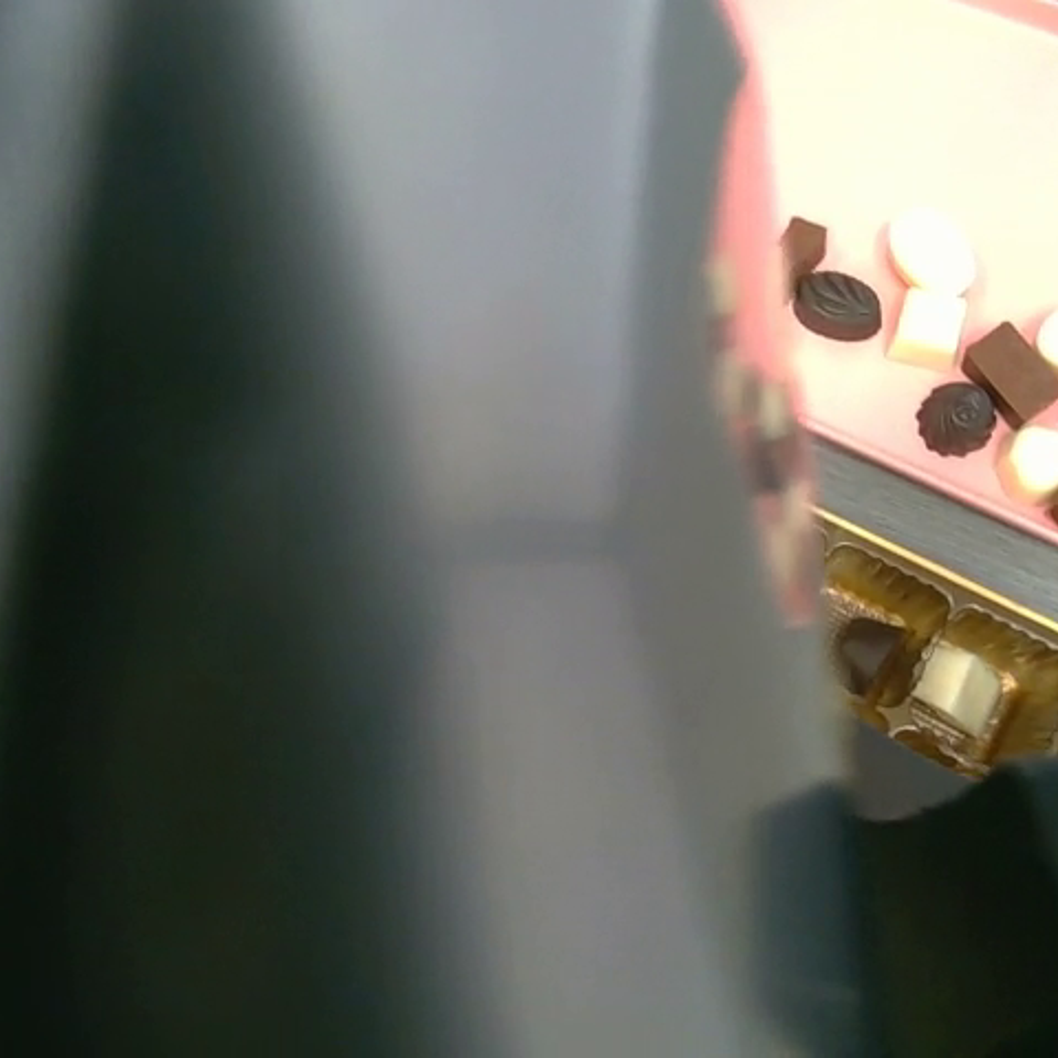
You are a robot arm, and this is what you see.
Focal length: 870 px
**Question:** what is distance between the pink tray at pixel x=1015, y=115 and the chocolate at pixel x=1006, y=364
(Unit: inches)
**Answer:** 4.8

**Question:** What's the depth of the pink tray at pixel x=1015, y=115 in this frame, in inches?
**Answer:** 14.3

**Question:** Would a 2 inches slot accommodate the chocolate at pixel x=1006, y=364 widthwise?
**Answer:** yes

